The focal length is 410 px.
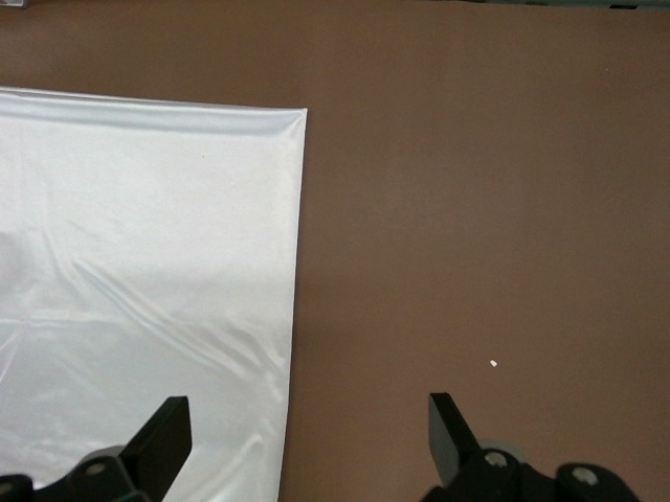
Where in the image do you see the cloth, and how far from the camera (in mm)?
[147,261], 525 mm

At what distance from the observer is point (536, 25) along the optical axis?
51.0 cm

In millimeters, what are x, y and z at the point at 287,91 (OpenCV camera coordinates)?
(-65, -207, 518)

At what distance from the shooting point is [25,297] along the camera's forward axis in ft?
1.731

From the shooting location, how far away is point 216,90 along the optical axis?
0.519 m

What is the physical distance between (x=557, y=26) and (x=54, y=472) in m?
0.857

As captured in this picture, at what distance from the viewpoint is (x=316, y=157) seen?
0.522 meters

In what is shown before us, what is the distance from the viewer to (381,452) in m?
0.543

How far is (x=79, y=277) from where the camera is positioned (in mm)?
526

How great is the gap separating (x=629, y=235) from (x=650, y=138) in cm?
12.7

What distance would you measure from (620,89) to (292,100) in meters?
0.419

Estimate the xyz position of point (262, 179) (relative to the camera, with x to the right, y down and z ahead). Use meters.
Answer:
(-0.097, -0.094, 0.521)

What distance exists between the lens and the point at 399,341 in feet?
1.763

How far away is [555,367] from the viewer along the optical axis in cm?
53.7

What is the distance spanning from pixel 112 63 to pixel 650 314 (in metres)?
0.780
